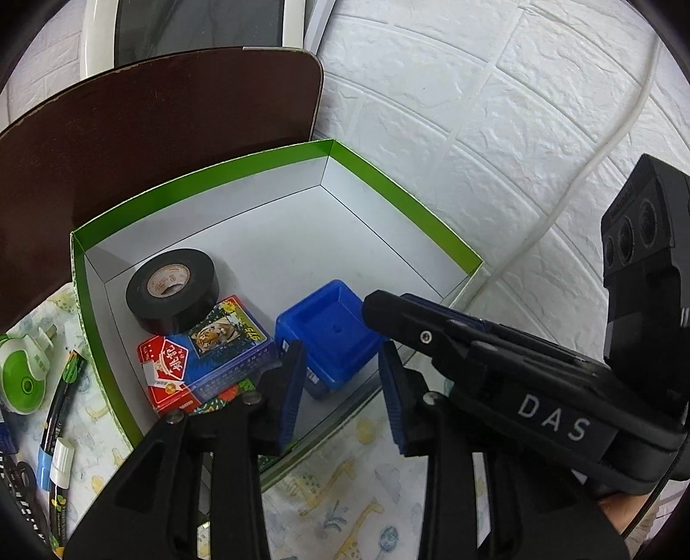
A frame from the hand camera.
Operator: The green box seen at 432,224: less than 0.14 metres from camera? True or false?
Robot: false
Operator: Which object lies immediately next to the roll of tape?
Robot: A small box with a tiger picture lies next to the roll of tape.
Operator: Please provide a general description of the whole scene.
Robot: A black gripper marked "DAS" is positioned over an open white box with a green rim, which holds a roll of black tape, a colourful small box and a blue container. The box rests on a surface with a pale animal-patterned covering, with pens and other small items to its left. A white brick-patterned wall and a dark brown panel are visible behind it.
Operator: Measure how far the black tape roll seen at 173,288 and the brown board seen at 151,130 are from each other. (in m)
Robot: About 0.116 metres.
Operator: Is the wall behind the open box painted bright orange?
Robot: No, the wall is white.
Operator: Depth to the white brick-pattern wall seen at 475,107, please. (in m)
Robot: Roughly 0.152 metres from the viewpoint.
